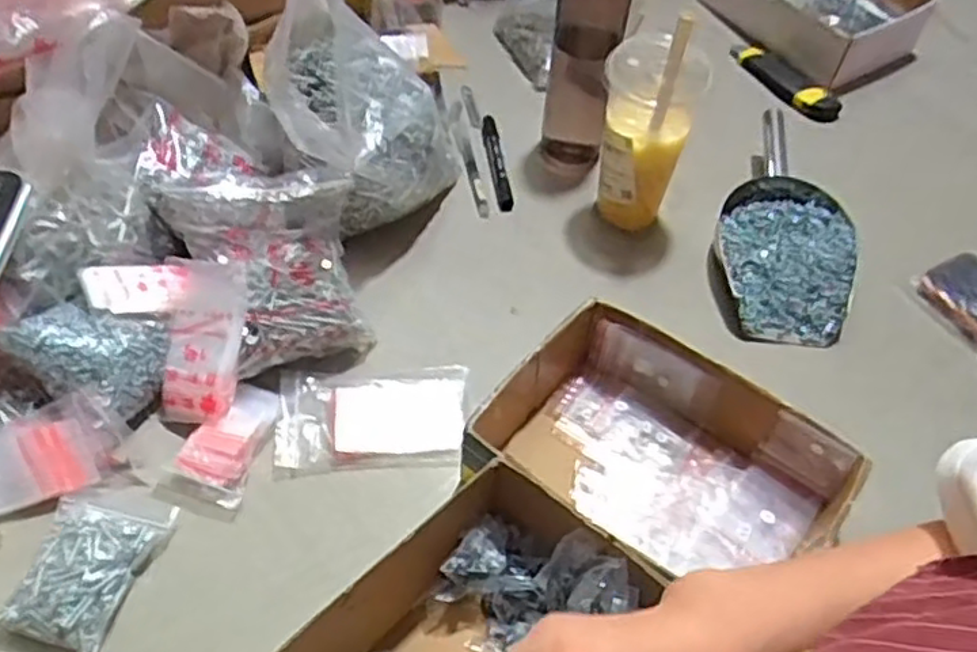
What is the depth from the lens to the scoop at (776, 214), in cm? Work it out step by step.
Edge pixels: (779, 108), (750, 341)
True size across the line of sight ≈ 22.9 cm
Apparent size = √((779 - 750)² + (341 - 108)²) = 235 px
Focal length ≈ 790 px
Distance = focal length × true size / apparent size = 790 × 22.9 / 235 = 77.0 cm
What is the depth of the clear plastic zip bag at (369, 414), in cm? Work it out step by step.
Edge pixels: (275, 425), (464, 417)
True size across the line of sight ≈ 15.6 cm
Apparent size = √((464 - 275)² + (425 - 417)²) = 189 px
Distance = focal length × true size / apparent size = 790 × 15.6 / 189 = 65.2 cm
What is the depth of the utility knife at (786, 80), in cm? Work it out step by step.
Edge pixels: (732, 49), (838, 118)
True size across the line of sight ≈ 15.1 cm
Apparent size = √((838 - 732)² + (118 - 49)²) = 126 px
Distance = focal length × true size / apparent size = 790 × 15.1 / 126 = 94.7 cm
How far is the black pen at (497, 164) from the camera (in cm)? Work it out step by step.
Edge pixels: (485, 115), (507, 212)
True size across the line of sight ≈ 10.5 cm
Apparent size = √((507 - 485)² + (212 - 115)²) = 99 px
Distance = focal length × true size / apparent size = 790 × 10.5 / 99 = 83.8 cm
